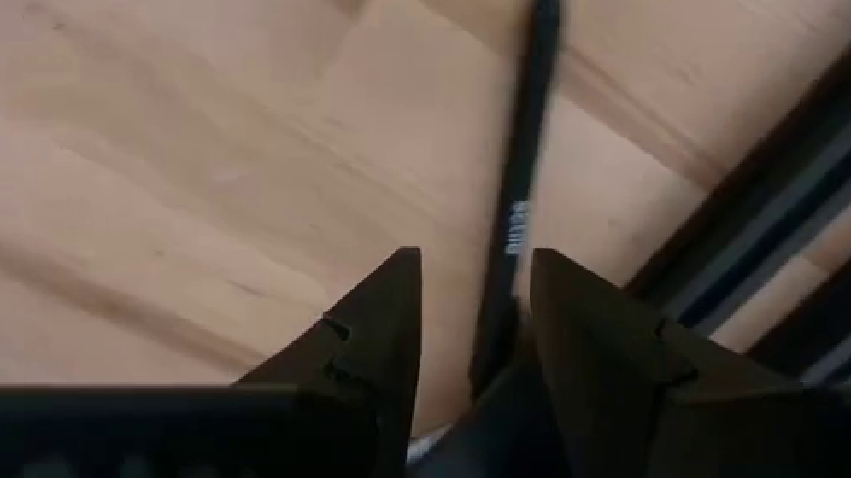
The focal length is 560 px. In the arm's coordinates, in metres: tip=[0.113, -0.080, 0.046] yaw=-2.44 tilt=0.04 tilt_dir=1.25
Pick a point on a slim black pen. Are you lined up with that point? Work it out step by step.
Slim black pen: at (516, 231)
Spot straight below the gripper: (470, 162)
Offset right in the image ≈ 0.015 m
Offset up in the image ≈ -0.021 m
Image right, in the arm's axes = (cos(yaw), sin(yaw)) = (cos(-2.44), sin(-2.44)) = (-0.764, -0.645)
Image up, in the arm's axes = (-sin(yaw), cos(yaw)) = (0.645, -0.764)
Move = offset right · image right + offset up · image up = 0.015 · (-0.764, -0.645) + (-0.021) · (0.645, -0.764) = (-0.025, 0.006) m
Goal = tip + move = (0.113, -0.080) + (-0.025, 0.006) = (0.088, -0.074) m
Distance to move = √((-0.025)² + 0.006²) = 0.026 m
Lined up (within 0.02 m)? 0.026 ≥ 0.02, so no
